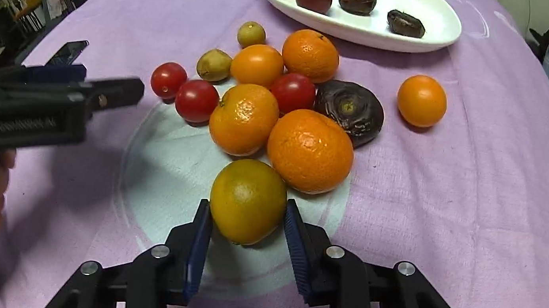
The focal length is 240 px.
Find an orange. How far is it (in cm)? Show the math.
Location: (309, 149)
Edges: (278, 119), (341, 182)
Apparent span = sqrt((341 - 278)^2 + (182 - 119)^2) = 89 px
Actual span: about 4.4 cm
Depth = focal length * actual span / apparent span = 240 * 4.4 / 89 = 11.9 cm
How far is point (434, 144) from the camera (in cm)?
14.1
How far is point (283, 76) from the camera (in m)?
0.157
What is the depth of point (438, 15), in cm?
20.8
